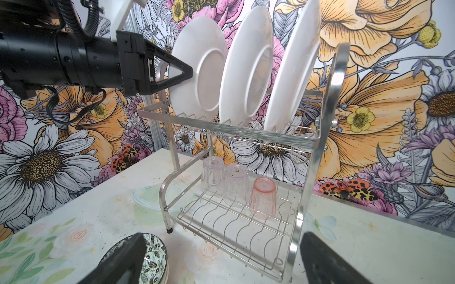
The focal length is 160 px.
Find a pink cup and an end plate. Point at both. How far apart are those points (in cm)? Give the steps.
Pink cup: pixel (263, 197), depth ≈ 38.9 cm
End plate: pixel (197, 73), depth ≈ 27.6 cm
Offset across the image ≈ 27.4 cm
Depth offset = 38.9 - 27.6 = 11.3 cm
Distance = √(offset across the image² + depth offset²) = √(27.4² + 11.3²) = 29.6 cm
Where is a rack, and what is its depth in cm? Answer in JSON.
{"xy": [332, 98], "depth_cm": 19.2}
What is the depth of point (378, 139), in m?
0.435
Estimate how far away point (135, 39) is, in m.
0.188
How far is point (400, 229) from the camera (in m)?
0.433
